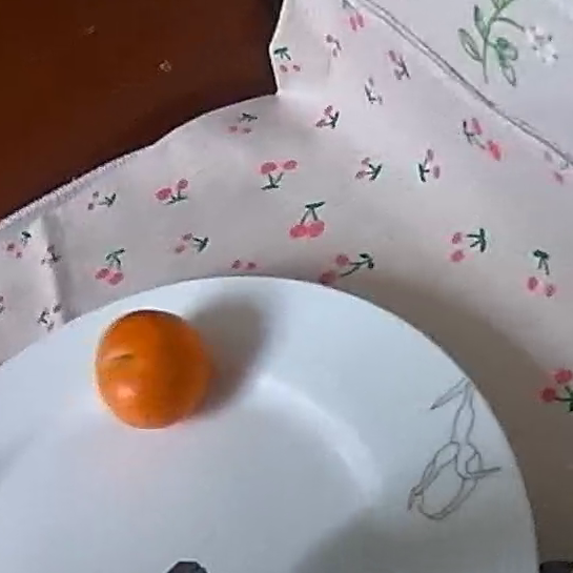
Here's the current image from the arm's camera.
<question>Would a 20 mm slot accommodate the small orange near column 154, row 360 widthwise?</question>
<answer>No.</answer>
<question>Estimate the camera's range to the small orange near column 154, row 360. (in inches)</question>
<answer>8.2 in.</answer>
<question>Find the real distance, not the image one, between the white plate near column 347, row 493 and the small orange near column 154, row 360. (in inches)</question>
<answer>2.6 in.</answer>
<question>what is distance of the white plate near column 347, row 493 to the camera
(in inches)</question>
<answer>7.4 in.</answer>
